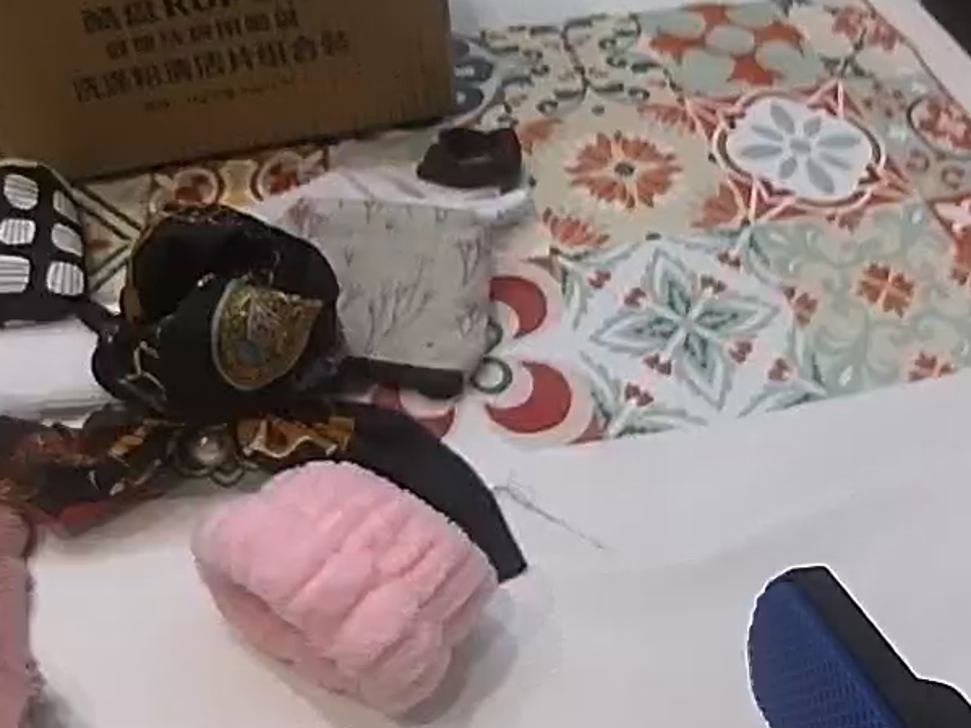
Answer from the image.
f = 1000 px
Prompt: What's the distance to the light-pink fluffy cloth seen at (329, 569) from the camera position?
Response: 26.5 cm

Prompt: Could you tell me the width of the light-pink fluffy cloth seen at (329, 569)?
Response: 7.8 cm

